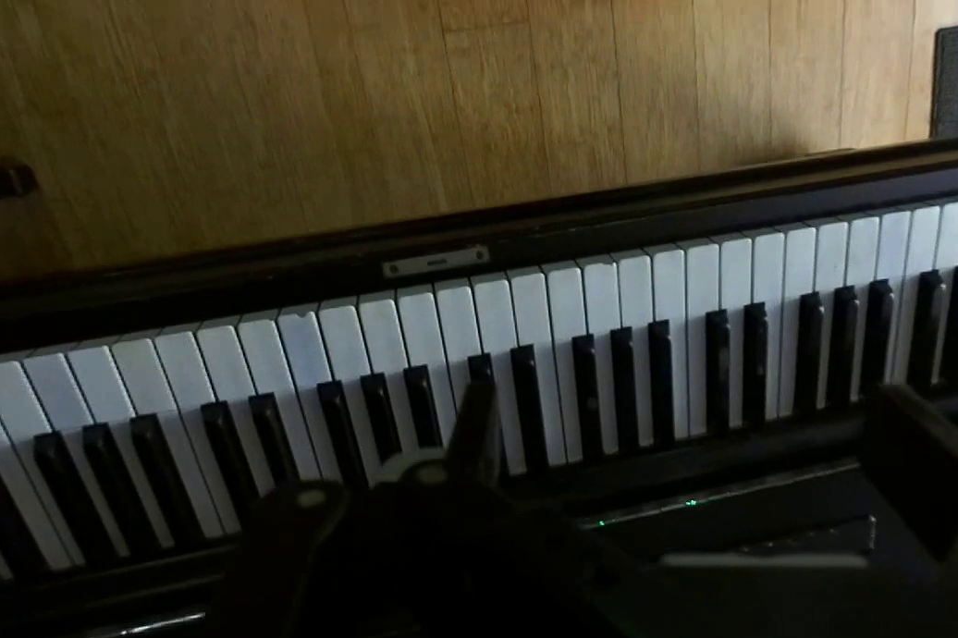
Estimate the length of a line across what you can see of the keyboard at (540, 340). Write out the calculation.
True size: about 20.6 cm
Edges: (519, 205), (565, 494)
Size in pixels = sqrt((565 - 519)^2 + (494 - 205)^2) = 293 px
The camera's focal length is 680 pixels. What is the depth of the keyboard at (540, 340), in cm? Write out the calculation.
Depth = focal length * true size / size in pixels = 680 * 20.6 / 293 = 47.8 cm
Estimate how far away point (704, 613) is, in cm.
7.7
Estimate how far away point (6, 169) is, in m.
0.96
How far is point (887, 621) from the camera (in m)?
0.09
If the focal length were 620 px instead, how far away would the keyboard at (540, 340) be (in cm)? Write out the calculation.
Depth = focal length * true size / size in pixels = 620 * 20.6 / 293 = 43.6 cm
